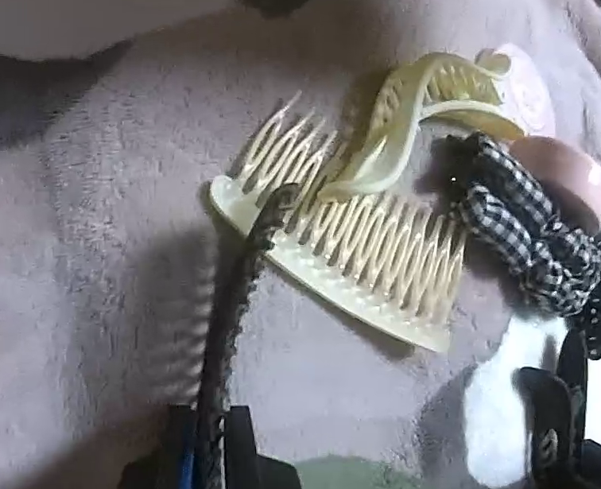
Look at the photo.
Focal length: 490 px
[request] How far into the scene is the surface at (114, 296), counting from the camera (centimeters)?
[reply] approx. 11.5 centimeters
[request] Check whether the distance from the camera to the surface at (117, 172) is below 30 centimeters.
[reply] yes
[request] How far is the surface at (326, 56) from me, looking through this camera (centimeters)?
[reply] approx. 15.6 centimeters
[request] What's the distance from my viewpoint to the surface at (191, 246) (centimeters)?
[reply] approx. 12.6 centimeters
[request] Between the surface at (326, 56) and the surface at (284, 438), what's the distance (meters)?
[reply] approx. 0.121 meters
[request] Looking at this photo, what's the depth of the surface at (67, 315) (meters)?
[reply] approx. 0.108 meters
